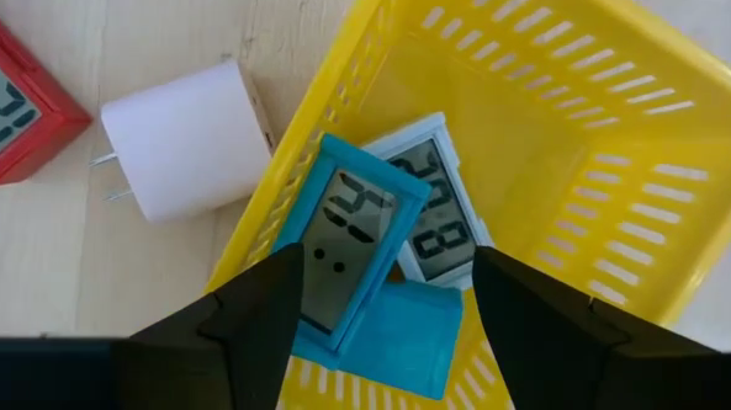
Q1. Which is closer to the robot gripper's fingertips: the white charger, or the pale blue clock @ column 438, row 218?
A1. pale blue clock

Q2. Hey, the gripper's getting a bit close to the red clock @ column 3, row 102 — which way should it scoot sideways to line up?
A2. left

Q3. To get to the red clock @ column 3, row 102 in this view, which way must the teal clock @ column 347, row 244 slide, left or right?
A3. left

Q4. Tell me whether the pale blue clock @ column 438, row 218 needs to go down or up in the image to reach the red clock @ column 3, row 102.
A4. up

Q5. Determine whether the white charger is down or up from the teal clock @ column 347, row 244 in the image.
A5. up

